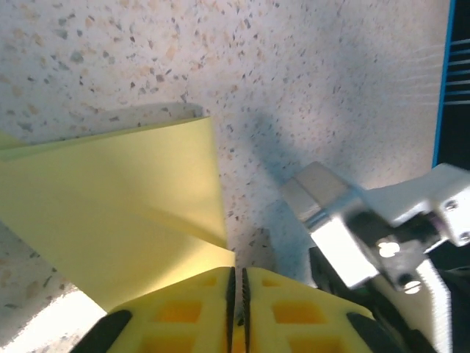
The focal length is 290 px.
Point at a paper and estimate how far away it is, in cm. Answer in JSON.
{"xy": [120, 209], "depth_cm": 10.1}
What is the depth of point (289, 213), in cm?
18.5
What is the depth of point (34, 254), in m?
0.086
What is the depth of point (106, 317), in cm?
6.1
